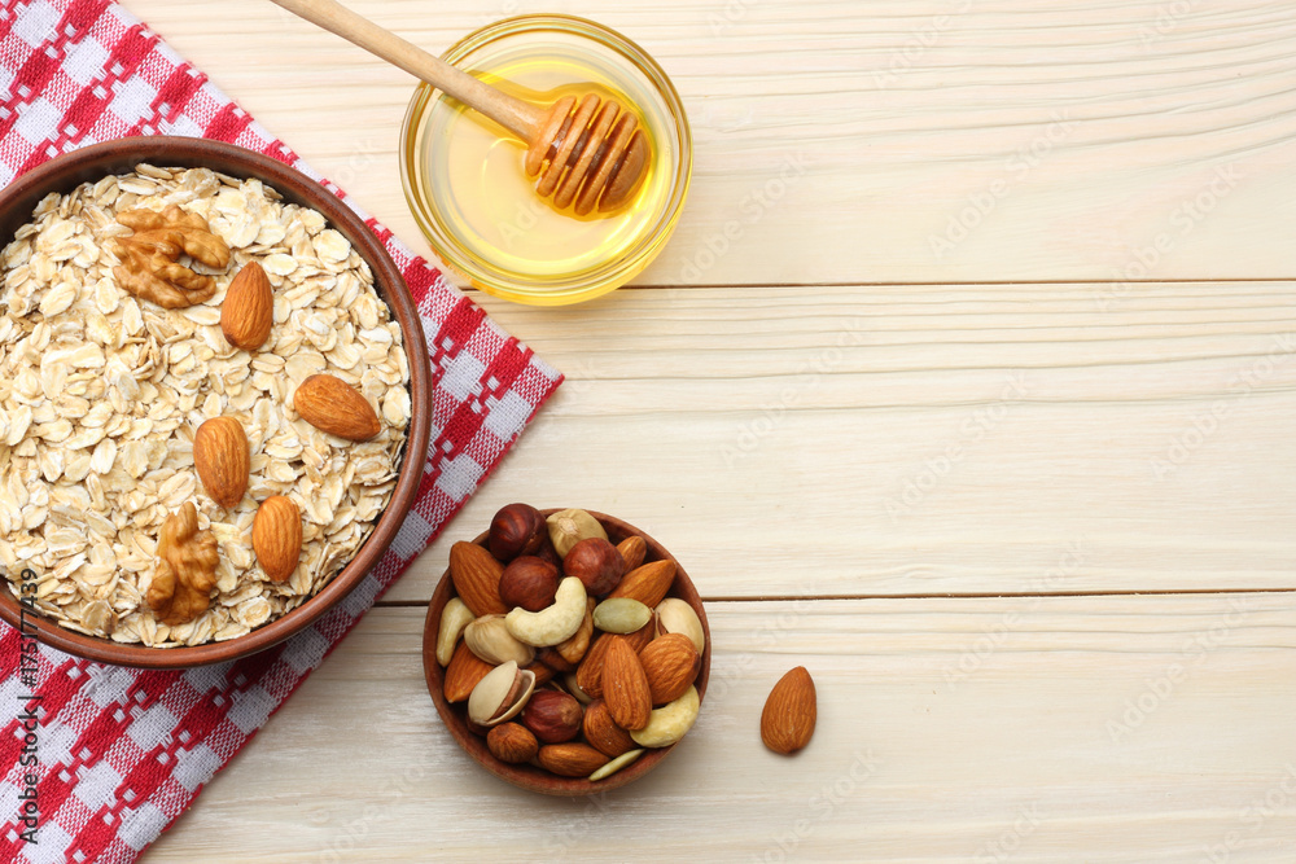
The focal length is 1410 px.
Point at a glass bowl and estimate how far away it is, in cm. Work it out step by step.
Location: (499, 188)
Endpoints: (497, 294), (592, 22)
Size in the image = sqrt((592 - 497)^2 + (294 - 22)^2) = 288 px
Real size: about 8.0 cm
Depth = focal length * real size / size in the image = 1410 * 8.0 / 288 = 39.2 cm
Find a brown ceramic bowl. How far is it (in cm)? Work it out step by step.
Location: (532, 771)
Endpoints: (456, 740), (700, 597)
Size in the image = sqrt((700 - 456)^2 + (740 - 597)^2) = 283 px
Real size: about 7.2 cm
Depth = focal length * real size / size in the image = 1410 * 7.2 / 283 = 35.9 cm
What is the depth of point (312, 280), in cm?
33.6
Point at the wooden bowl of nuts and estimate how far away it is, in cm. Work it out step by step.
Location: (565, 649)
Endpoints: (477, 538), (656, 766)
Size in the image = sqrt((656 - 477)^2 + (766 - 538)^2) = 290 px
Real size: about 7.4 cm
Depth = focal length * real size / size in the image = 1410 * 7.4 / 290 = 36.0 cm
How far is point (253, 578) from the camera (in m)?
0.326
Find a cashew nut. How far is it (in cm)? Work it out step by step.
Location: (551, 617)
Endpoints: (515, 637), (585, 596)
Size in the image = sqrt((585 - 515)^2 + (637 - 596)^2) = 81 px
Real size: about 2.0 cm
Depth = focal length * real size / size in the image = 1410 * 2.0 / 81 = 34.8 cm
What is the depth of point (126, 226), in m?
0.331
